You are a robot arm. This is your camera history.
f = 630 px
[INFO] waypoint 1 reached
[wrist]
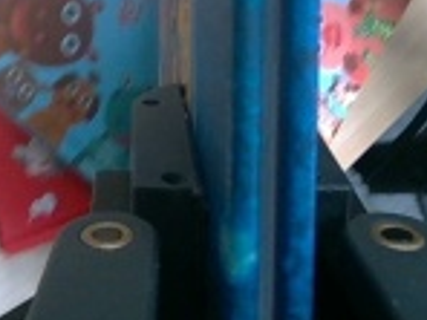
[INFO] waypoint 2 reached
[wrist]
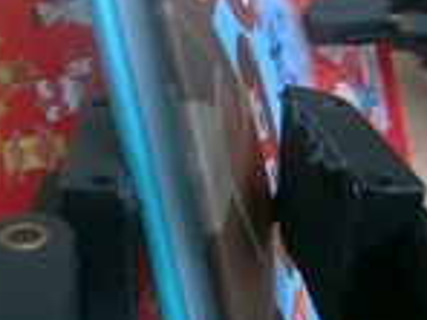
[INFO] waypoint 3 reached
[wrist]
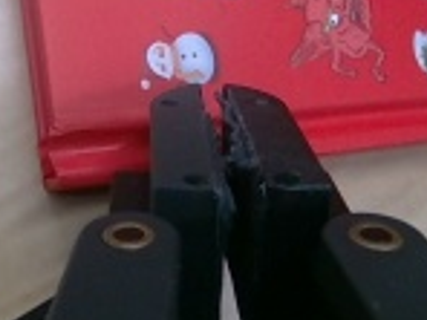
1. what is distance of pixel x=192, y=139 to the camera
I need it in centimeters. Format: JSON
{"result_cm": 8.3}
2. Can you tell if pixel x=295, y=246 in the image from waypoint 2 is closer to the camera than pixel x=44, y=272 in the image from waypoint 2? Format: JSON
{"result": false}
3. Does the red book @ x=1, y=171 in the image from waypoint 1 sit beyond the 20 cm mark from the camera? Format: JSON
{"result": true}
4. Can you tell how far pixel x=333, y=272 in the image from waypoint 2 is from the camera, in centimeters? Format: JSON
{"result_cm": 8.8}
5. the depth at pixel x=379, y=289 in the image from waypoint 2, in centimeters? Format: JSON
{"result_cm": 8.5}
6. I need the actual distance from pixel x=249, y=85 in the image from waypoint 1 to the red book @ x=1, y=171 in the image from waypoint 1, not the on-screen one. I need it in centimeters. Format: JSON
{"result_cm": 26.0}
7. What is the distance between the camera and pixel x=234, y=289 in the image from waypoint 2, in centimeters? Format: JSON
{"result_cm": 8.1}
